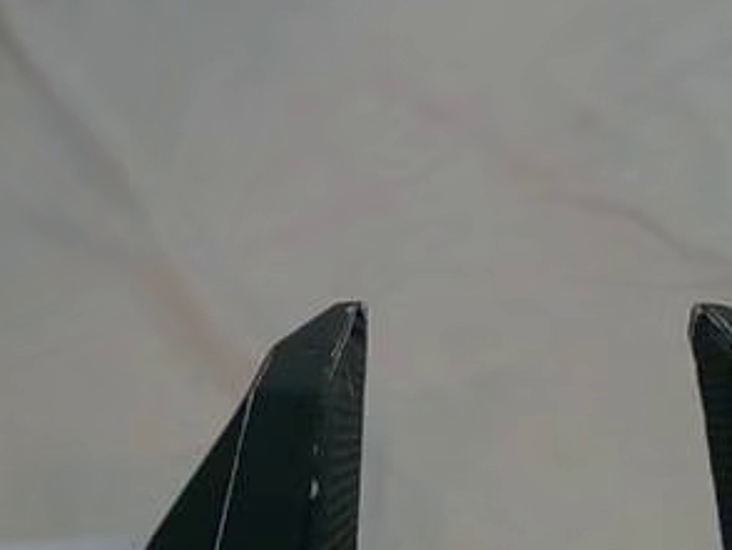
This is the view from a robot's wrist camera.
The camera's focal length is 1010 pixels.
the surface at (x=581, y=220) range from camera: 471 millimeters
the surface at (x=46, y=23) depth: 648 millimeters
the surface at (x=417, y=135) depth (from camera): 526 millimeters
distance the surface at (x=417, y=135) to the surface at (x=103, y=337): 184 millimeters
